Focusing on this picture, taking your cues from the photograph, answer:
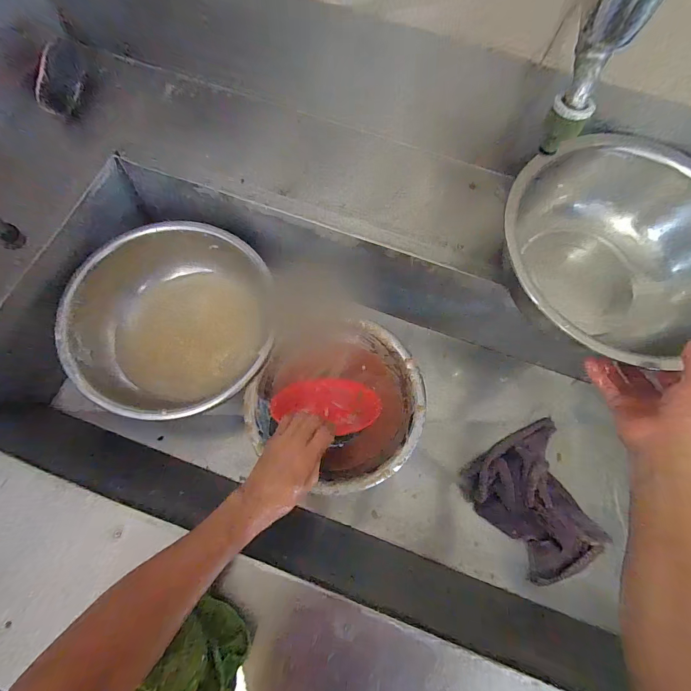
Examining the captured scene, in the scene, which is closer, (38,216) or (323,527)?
(323,527)

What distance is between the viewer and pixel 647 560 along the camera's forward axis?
0.29 m

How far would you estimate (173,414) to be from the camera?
0.51 m

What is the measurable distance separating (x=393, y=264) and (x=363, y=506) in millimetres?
434

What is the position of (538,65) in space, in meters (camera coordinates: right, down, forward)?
(0.261, -0.379, 0.449)

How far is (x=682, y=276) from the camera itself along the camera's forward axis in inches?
19.20

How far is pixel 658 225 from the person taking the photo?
0.51 metres

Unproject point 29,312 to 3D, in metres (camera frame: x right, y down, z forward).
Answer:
(-0.506, -0.053, 0.531)

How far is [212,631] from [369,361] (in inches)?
16.90

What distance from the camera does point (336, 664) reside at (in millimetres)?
380

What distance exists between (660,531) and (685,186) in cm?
48.3

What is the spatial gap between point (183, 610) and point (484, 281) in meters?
0.58

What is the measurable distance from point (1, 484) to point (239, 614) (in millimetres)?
344

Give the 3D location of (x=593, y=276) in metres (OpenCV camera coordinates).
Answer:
(0.423, -0.117, 0.564)

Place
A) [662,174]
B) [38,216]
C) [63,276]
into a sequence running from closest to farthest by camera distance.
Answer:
[662,174]
[63,276]
[38,216]

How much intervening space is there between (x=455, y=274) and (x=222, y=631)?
1.904 feet

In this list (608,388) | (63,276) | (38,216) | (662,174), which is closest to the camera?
(608,388)

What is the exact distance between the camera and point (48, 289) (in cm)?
54.8

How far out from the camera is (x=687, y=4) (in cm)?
72.1

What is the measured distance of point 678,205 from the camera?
0.49m

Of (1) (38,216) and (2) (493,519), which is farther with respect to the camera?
(1) (38,216)

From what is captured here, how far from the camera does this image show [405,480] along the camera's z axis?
611mm
